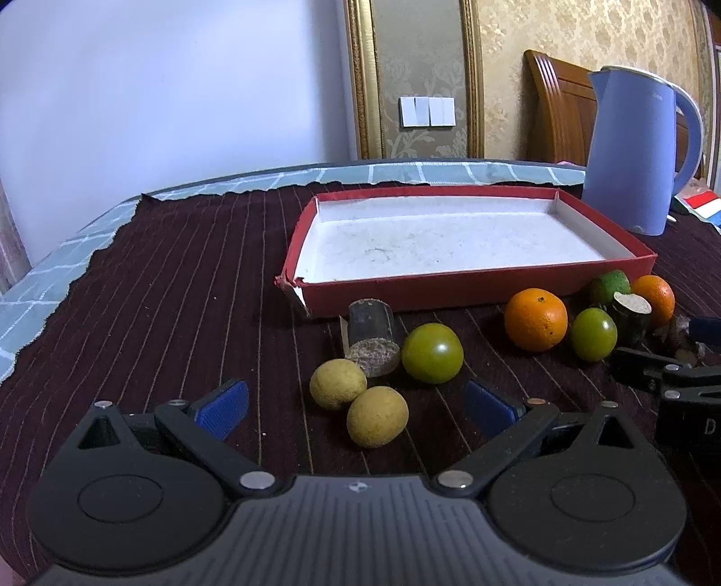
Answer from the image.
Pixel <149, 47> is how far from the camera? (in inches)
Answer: approx. 24.7 in
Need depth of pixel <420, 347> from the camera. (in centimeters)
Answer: approx. 17.3 cm
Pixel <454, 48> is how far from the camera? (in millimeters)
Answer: approx. 764 mm
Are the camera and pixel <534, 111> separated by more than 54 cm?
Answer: yes
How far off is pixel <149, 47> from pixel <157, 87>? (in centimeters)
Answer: approx. 14.2 cm
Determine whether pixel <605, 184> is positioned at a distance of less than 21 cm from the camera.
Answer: no
